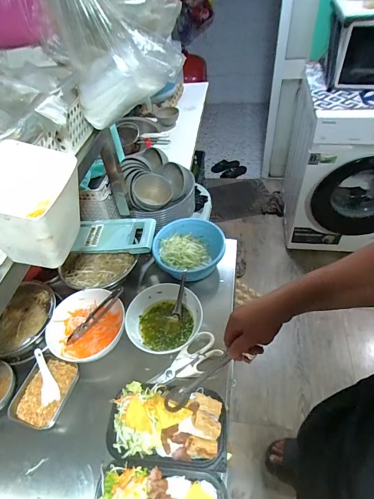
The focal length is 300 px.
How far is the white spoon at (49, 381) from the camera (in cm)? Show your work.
Edge pixels: (39, 348), (47, 406)
True size parallel to the image plane ≈ 12.4 cm
Size in the image = √((47 − 39)² + (406 − 348)²) = 59 px
Distance = focal length × true size ÷ size in the image = 300 × 12.4 ÷ 59 = 63.1 cm
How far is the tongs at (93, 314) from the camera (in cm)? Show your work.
Edge pixels: (66, 344), (122, 288)
True size parallel to the image plane ≈ 18.6 cm
Size in the image = √((122 − 66)² + (344 − 288)²) = 79 px
Distance = focal length × true size ÷ size in the image = 300 × 18.6 ÷ 79 = 70.6 cm
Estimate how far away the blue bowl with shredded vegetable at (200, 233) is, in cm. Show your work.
Edge pixels: (151, 249), (225, 249)
True size parallel to the image plane ≈ 20.3 cm
Size in the image = 225 − 151 = 74 px
Distance = focal length × true size ÷ size in the image = 300 × 20.3 ÷ 74 = 82.3 cm
